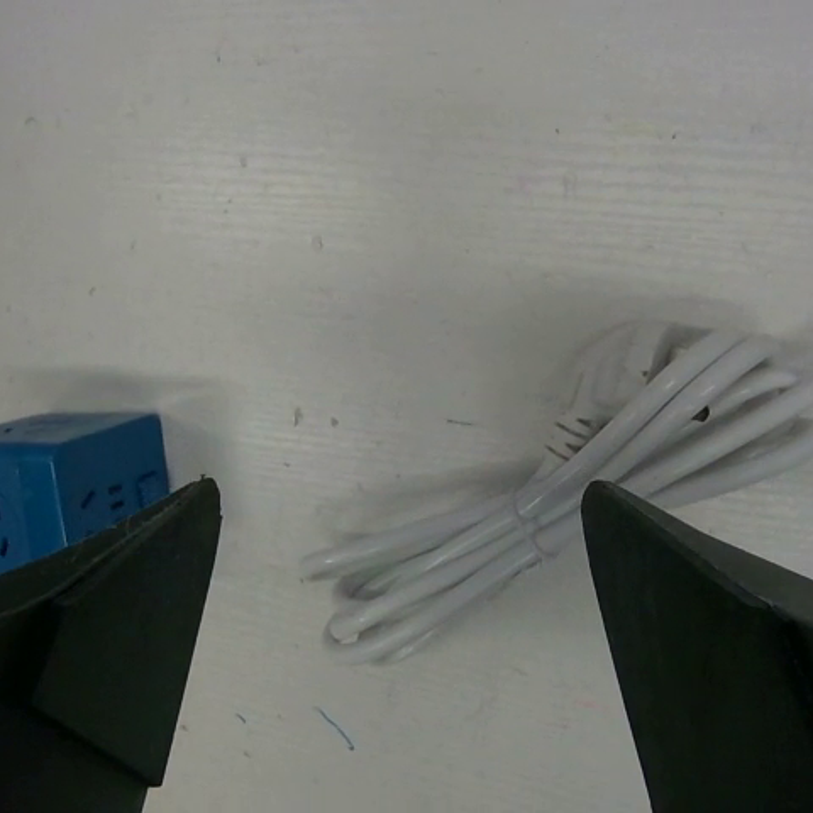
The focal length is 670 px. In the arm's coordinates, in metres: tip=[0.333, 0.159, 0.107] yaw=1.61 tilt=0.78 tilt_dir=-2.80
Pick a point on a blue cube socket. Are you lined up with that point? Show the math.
Blue cube socket: pixel (46, 492)
Where the gripper would land if lowered straight down: (476, 431)
Offset right in the picture ≈ -0.135 m
Offset up in the picture ≈ -0.017 m
Picture right, in the arm's axes = (cos(yaw), sin(yaw)) = (cos(1.61), sin(1.61)) = (-0.039, 0.999)
Picture up, in the arm's axes = (-sin(yaw), cos(yaw)) = (-0.999, -0.039)
Move = offset right × picture right + offset up × picture up = -0.135 × (-0.039, 0.999) + (-0.017) × (-0.999, -0.039) = (0.022, -0.134) m
Target = tip + move = (0.333, 0.159) + (0.022, -0.134) = (0.355, 0.025) m
Length of the move = √(0.022² + (-0.134)²) = 0.136 m
Lined up (within 0.02 m)? 0.136 ≥ 0.02, so no
